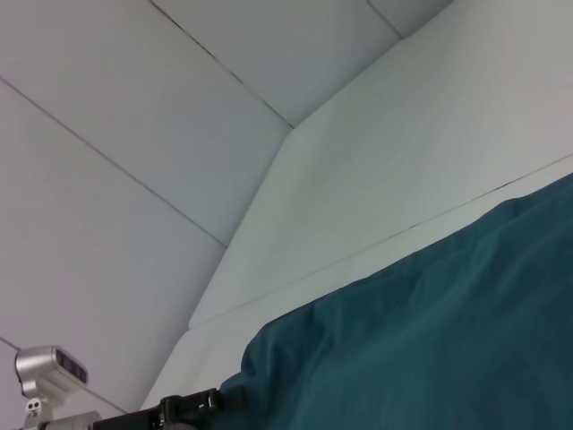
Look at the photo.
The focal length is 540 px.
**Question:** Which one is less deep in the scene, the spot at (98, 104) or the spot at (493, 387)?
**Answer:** In the comparison between the spot at (98, 104) and the spot at (493, 387), the closer to the camera is the spot at (493, 387).

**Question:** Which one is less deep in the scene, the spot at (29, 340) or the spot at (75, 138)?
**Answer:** In the comparison between the spot at (29, 340) and the spot at (75, 138), the closer to the camera is the spot at (29, 340).

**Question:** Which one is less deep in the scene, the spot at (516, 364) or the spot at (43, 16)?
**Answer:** In the comparison between the spot at (516, 364) and the spot at (43, 16), the closer to the camera is the spot at (516, 364).

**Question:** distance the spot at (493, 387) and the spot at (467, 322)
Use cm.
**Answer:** The 3D distance between the spot at (493, 387) and the spot at (467, 322) comes to 6.8 centimetres.

